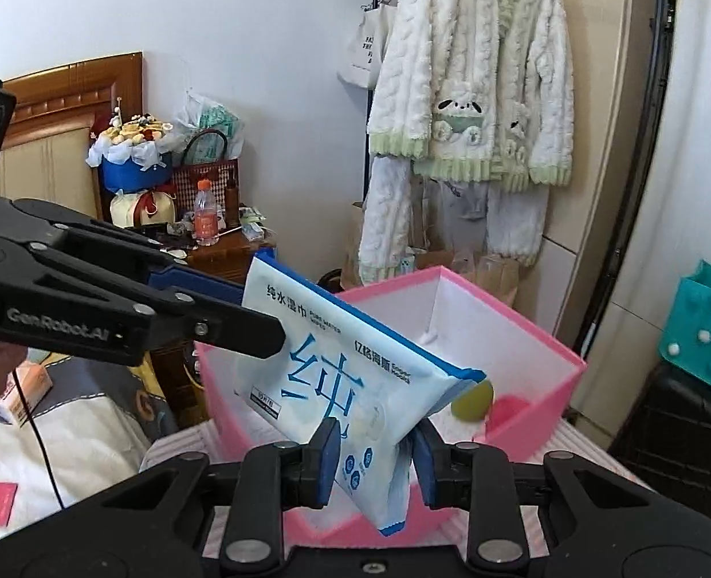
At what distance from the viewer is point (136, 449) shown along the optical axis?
671 mm

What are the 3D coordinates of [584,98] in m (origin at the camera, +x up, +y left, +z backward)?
(0.553, -0.629, -0.988)

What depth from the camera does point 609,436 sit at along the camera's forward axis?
106.2cm

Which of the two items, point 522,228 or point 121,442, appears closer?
point 121,442

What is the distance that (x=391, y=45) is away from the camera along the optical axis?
81.9 cm

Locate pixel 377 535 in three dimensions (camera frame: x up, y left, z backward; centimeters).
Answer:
(-15.5, -1.3, -23.9)

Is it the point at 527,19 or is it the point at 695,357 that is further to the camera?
the point at 527,19

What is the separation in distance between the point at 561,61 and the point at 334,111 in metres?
0.805

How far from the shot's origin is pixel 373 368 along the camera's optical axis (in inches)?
5.61

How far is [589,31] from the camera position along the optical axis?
90.1 centimetres

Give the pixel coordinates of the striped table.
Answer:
[179,445]

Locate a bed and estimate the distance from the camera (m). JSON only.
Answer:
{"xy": [64, 439], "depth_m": 0.591}

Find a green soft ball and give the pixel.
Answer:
[474, 399]

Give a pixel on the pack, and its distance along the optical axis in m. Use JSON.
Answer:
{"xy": [333, 348], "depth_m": 0.154}

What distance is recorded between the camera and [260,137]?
4.468 ft

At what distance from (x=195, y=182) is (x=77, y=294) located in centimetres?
119.9

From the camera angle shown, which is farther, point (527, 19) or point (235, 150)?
point (235, 150)

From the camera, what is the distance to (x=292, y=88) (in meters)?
1.325

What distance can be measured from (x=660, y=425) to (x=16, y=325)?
3.317 feet

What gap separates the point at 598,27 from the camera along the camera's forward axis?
0.875m

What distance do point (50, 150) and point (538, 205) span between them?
4.641 feet
